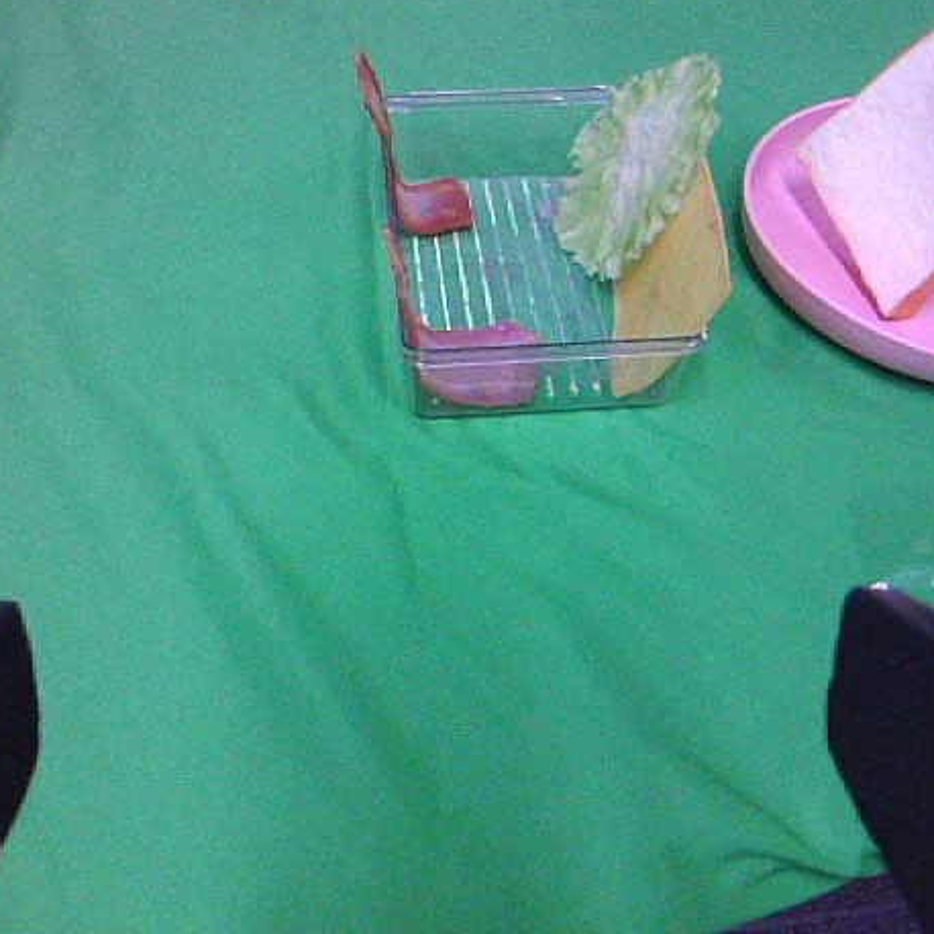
the bread slice left or right of hand: right
tool tip to the bread slice along axis (cm): 38.0
